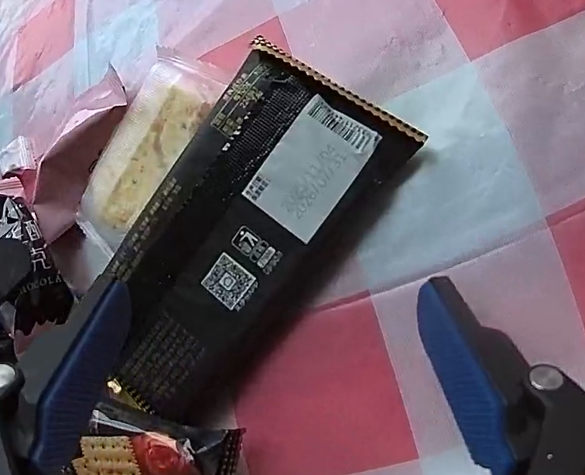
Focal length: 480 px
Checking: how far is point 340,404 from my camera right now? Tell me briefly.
Depth: 0.141 m.
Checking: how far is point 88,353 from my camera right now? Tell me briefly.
Depth: 0.089 m.
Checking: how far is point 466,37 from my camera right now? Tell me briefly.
Depth: 0.140 m.
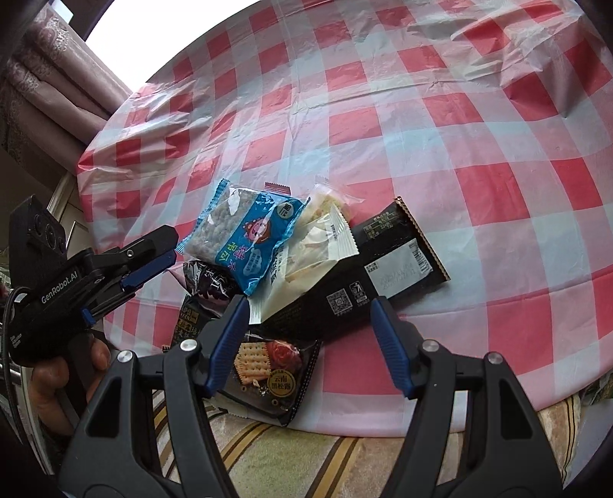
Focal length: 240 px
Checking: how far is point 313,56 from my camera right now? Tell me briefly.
Depth: 0.295 m.
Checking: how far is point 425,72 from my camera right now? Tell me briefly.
Depth: 0.216 m.
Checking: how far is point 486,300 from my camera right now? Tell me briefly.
Depth: 0.119 m.
